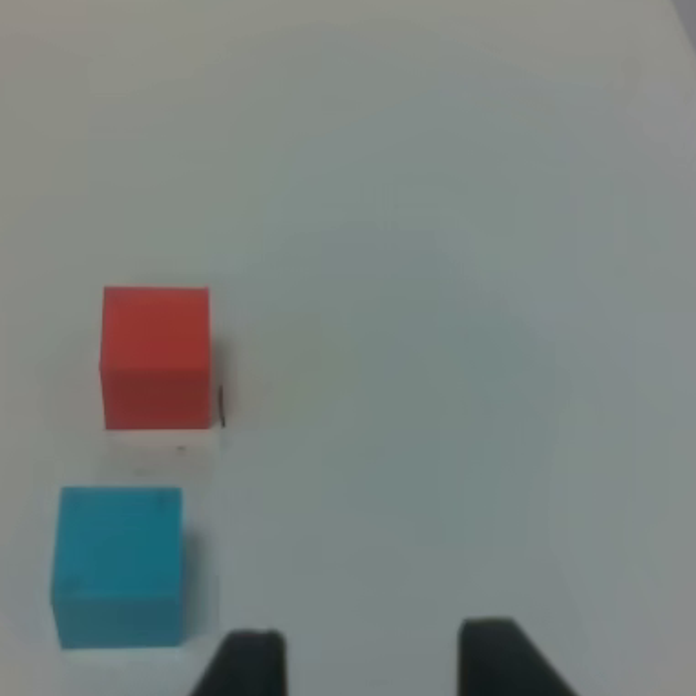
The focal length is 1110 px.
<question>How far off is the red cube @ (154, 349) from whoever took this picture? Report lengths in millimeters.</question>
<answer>Depth: 410 mm.</answer>
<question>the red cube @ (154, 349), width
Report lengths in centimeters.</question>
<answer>That'd be about 4.0 cm.</answer>
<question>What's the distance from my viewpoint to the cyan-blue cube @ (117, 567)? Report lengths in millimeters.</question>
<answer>Its depth is about 357 mm.</answer>
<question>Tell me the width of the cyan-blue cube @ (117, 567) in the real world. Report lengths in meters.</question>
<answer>It's about 0.041 m across.</answer>
